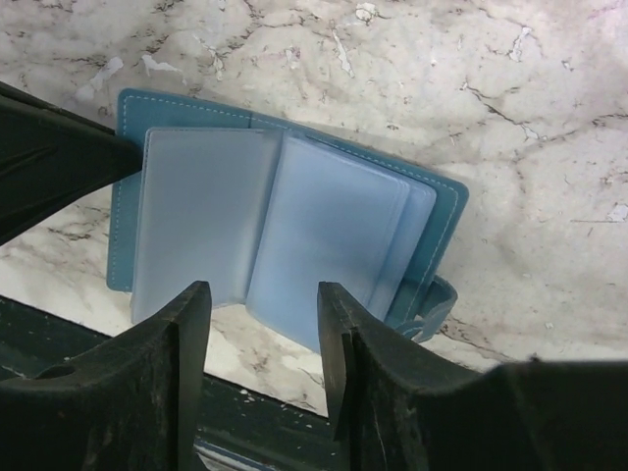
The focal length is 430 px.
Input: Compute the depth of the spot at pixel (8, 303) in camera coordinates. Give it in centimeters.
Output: 28.3 centimeters
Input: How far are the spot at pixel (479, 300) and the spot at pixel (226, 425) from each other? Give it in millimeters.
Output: 184 millimeters
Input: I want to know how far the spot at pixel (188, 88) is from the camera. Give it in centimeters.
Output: 19.6 centimeters
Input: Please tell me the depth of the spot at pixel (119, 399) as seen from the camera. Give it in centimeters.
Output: 6.5 centimeters
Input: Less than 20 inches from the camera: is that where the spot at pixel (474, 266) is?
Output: yes
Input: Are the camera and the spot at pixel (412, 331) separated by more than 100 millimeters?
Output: yes
